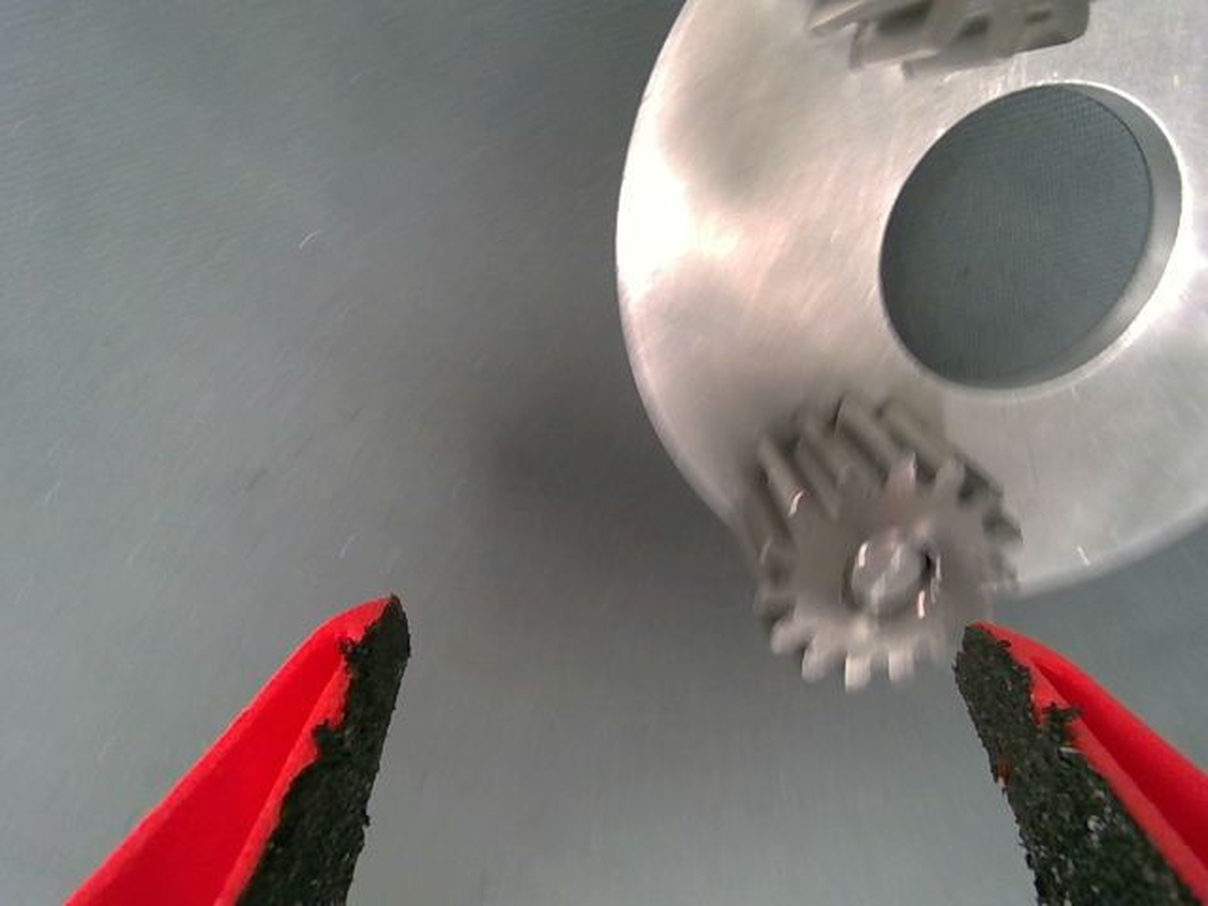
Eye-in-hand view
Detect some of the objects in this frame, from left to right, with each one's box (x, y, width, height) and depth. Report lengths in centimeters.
1. silver metal disc: [617, 0, 591, 591]; 11.1 cm
2. metal gear: [740, 398, 279, 291]; 11.2 cm

